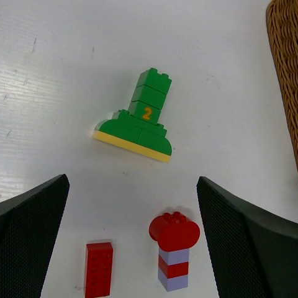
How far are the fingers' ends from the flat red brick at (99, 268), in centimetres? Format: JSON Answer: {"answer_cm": 20.0}
